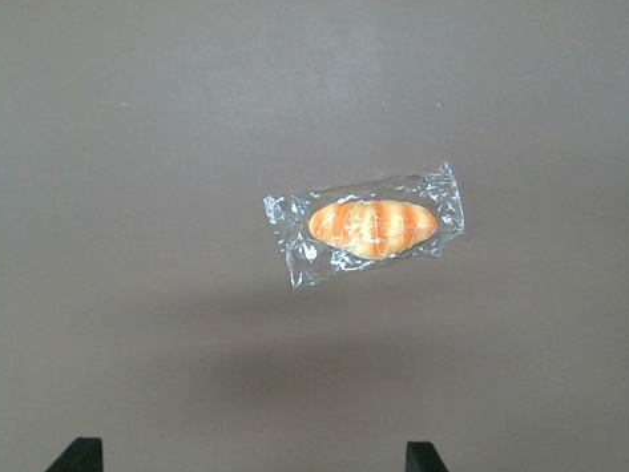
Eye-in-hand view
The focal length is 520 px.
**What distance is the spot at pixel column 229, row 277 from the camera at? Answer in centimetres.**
Roughly 55.8 cm from the viewpoint.

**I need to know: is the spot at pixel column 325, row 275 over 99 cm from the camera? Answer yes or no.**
no

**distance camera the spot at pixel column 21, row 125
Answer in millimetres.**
Estimated at 532 mm.

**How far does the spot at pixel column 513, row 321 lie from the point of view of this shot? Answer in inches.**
That's 22.8 in.

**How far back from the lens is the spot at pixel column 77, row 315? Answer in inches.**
The spot at pixel column 77, row 315 sits about 21.7 in away.

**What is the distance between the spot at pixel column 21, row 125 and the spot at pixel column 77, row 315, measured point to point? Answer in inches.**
Looks like 8.3 in.

